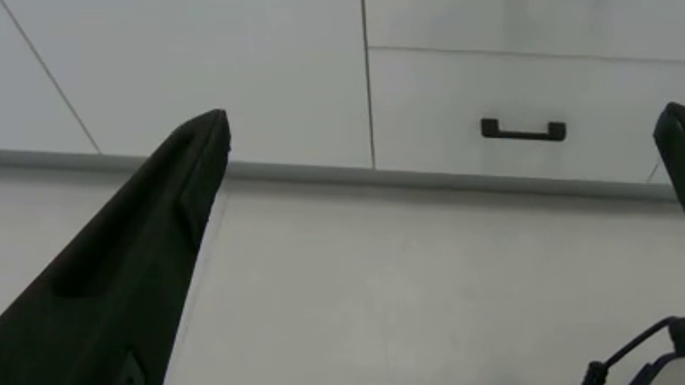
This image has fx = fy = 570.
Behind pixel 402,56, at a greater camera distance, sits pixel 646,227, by 7.3in.
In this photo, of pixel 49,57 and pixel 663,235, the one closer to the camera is pixel 49,57.
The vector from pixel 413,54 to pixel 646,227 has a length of 17.3in.
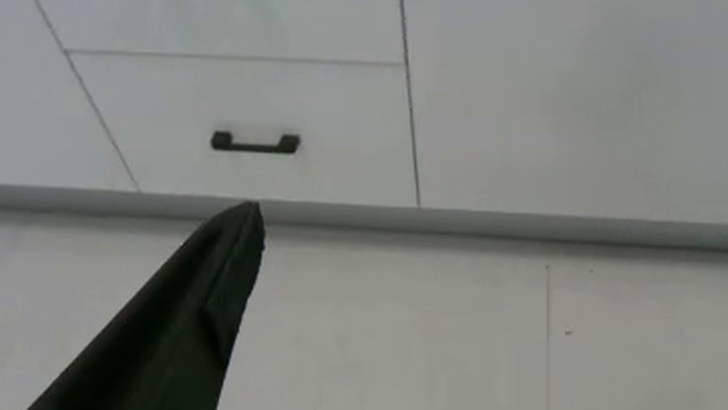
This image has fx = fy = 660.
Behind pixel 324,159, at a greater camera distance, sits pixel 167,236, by 7.1in.
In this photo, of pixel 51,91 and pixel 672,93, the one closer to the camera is pixel 672,93.
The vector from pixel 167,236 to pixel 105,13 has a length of 13.6in.
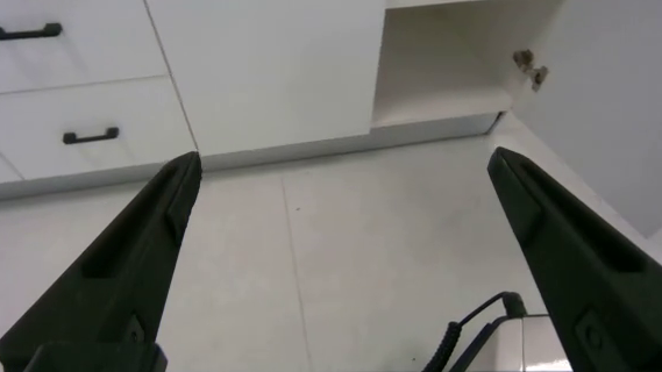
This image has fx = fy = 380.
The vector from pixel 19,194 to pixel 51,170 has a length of 7.1in.
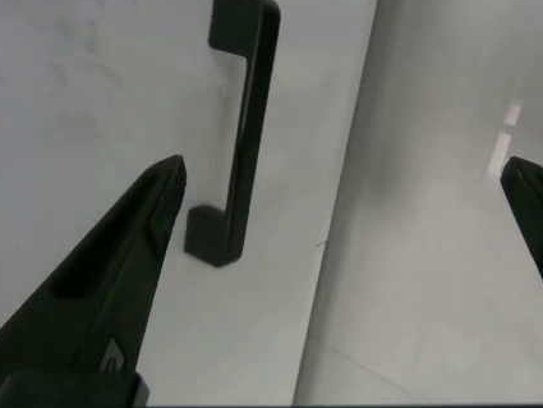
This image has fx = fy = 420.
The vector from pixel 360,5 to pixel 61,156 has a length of 10.0in.
